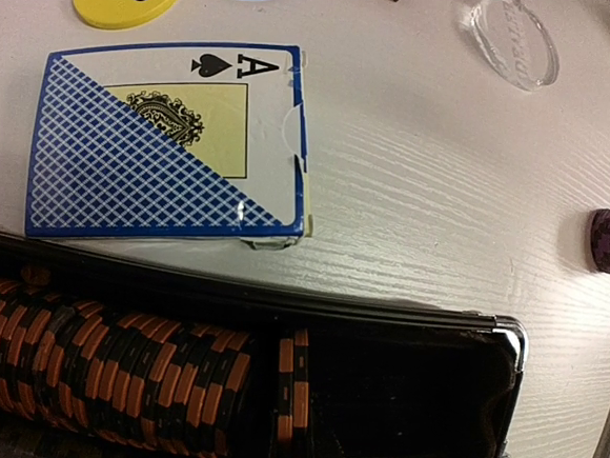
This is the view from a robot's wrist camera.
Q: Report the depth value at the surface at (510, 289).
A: About 15.0 centimetres
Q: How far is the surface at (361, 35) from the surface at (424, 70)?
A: About 3.3 centimetres
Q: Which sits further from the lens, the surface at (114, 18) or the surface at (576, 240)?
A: The surface at (576, 240)
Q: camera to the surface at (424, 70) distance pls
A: About 14.7 centimetres
